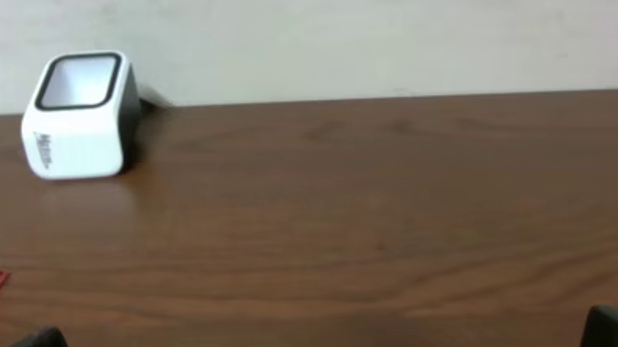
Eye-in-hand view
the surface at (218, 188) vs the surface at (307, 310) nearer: the surface at (307, 310)
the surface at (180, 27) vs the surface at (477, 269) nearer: the surface at (477, 269)
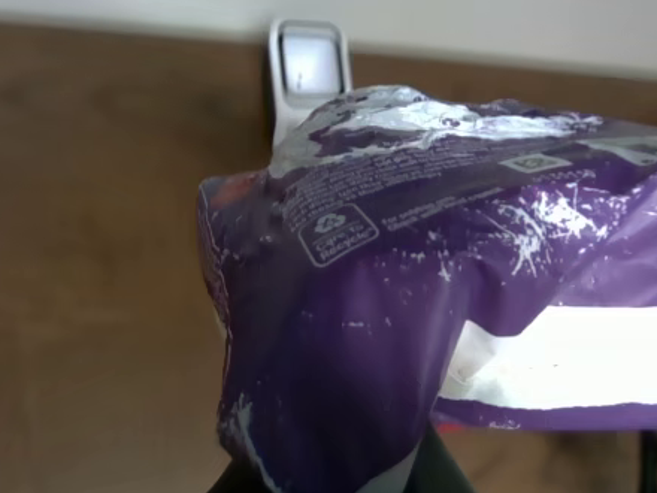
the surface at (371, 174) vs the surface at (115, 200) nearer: the surface at (371, 174)
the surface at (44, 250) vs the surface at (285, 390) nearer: the surface at (285, 390)
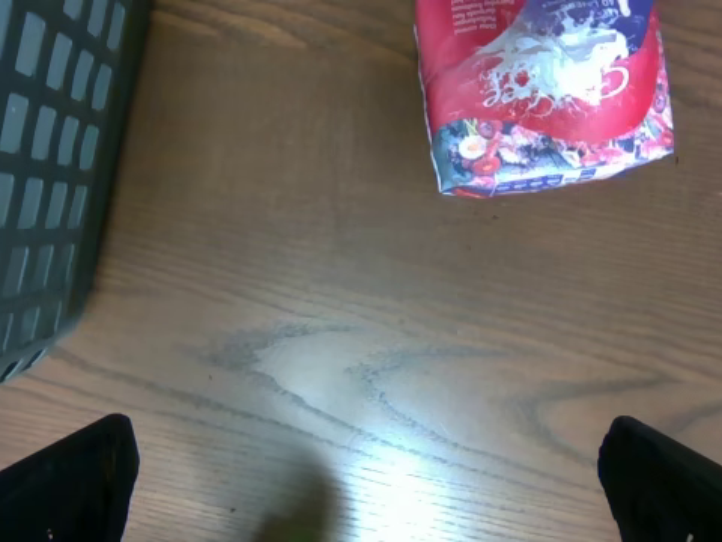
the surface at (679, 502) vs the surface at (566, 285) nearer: the surface at (679, 502)
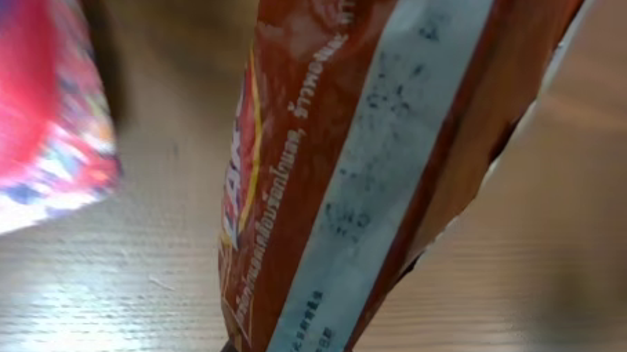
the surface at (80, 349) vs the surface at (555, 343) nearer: the surface at (80, 349)
